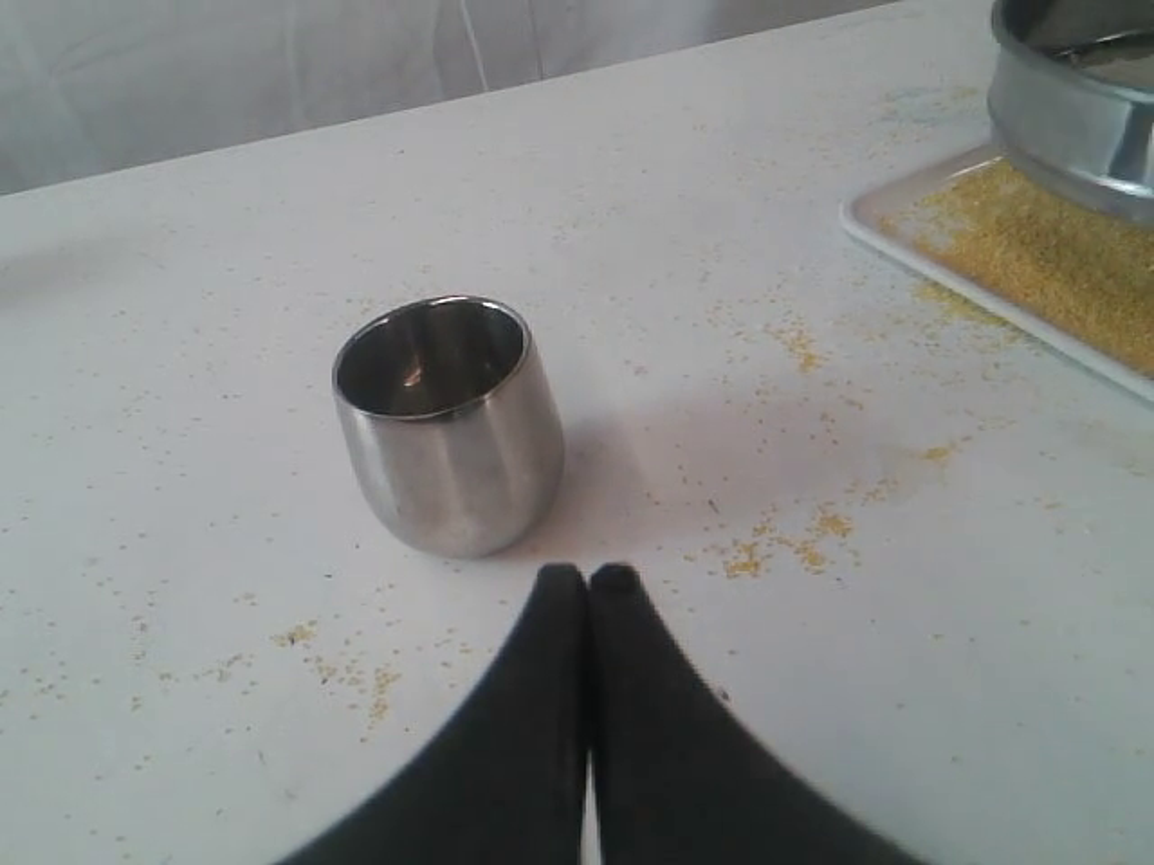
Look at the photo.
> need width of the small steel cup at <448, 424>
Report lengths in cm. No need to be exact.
That'd be about 7 cm.
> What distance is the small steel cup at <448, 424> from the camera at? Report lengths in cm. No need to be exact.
Estimated at 27 cm.
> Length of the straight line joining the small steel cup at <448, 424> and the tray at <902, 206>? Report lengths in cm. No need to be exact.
Roughly 31 cm in a straight line.
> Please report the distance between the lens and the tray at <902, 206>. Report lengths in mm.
Estimated at 466 mm.
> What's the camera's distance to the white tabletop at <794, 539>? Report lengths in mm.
I'd say 307 mm.
